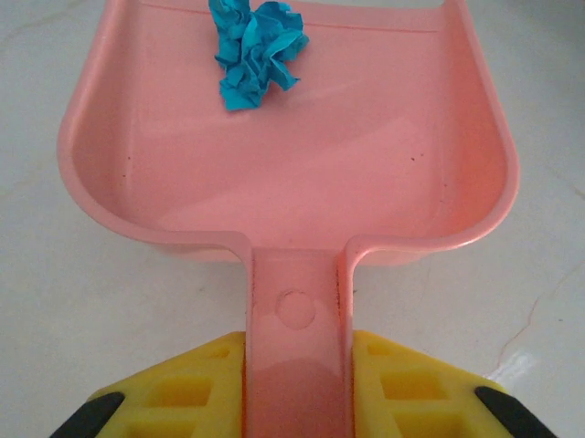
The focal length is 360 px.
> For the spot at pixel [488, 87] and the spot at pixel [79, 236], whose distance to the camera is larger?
The spot at pixel [79, 236].
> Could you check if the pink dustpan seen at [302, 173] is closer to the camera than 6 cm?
nope
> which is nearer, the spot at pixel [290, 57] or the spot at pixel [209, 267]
The spot at pixel [290, 57] is in front.
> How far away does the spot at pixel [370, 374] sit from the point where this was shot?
It's about 7.2 cm away.
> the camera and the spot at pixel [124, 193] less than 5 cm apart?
nope
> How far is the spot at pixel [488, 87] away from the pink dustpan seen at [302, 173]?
That's roughly 7.4 cm.
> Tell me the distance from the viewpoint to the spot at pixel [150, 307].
Estimated at 19.2 cm.
